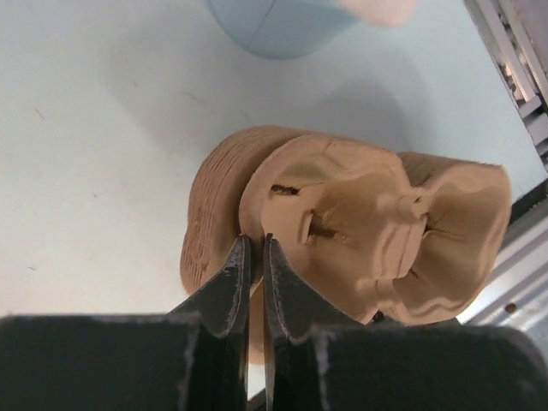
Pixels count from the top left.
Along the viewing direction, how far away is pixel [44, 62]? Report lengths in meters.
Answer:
Seen from the camera, pixel [44, 62] lies at a depth of 0.246m.
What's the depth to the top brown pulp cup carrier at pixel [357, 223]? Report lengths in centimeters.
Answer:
The top brown pulp cup carrier at pixel [357, 223] sits 20.4cm from the camera.
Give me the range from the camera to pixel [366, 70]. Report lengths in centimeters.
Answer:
In this image, the depth of pixel [366, 70] is roughly 28.4cm.
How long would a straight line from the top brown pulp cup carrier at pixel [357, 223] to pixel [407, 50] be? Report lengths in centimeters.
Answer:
The vector from the top brown pulp cup carrier at pixel [357, 223] to pixel [407, 50] has a length of 16.3cm.
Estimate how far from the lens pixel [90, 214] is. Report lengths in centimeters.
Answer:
Seen from the camera, pixel [90, 214] lies at a depth of 27.3cm.
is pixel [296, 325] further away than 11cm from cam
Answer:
no
